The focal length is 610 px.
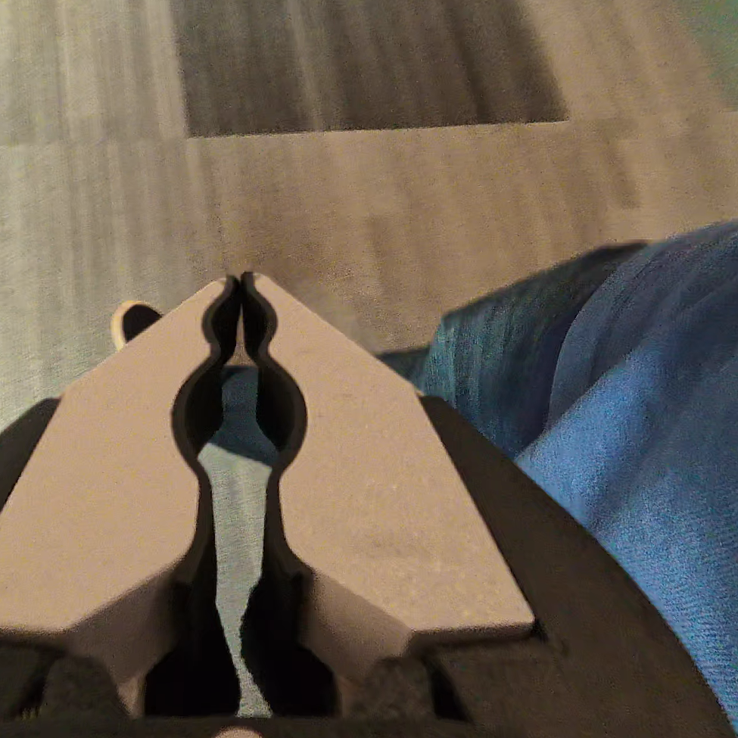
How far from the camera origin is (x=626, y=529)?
231 millimetres

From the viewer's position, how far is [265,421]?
4.27 inches

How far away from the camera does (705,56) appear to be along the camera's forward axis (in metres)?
1.788

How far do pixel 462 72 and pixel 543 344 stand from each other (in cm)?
139.7

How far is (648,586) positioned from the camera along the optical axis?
0.709 feet

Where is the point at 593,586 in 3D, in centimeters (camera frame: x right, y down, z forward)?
(2.3, 2.4, 7.5)

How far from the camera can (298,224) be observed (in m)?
1.278

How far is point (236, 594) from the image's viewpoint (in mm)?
1027

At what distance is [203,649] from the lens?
0.481m

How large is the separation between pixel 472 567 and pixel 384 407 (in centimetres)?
2.9

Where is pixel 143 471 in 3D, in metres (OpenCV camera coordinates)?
(-0.031, 0.014, 0.078)

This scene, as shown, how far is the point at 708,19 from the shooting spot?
183.8 centimetres

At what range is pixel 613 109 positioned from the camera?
1.637m

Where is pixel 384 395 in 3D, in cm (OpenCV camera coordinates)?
(0.1, 0.4, 9.8)
